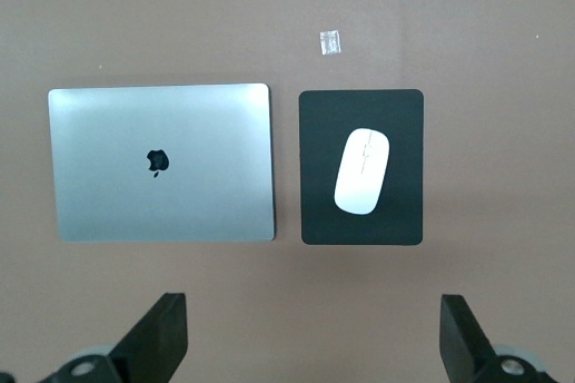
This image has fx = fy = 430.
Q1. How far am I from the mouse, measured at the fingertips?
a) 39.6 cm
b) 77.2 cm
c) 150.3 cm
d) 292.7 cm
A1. a)

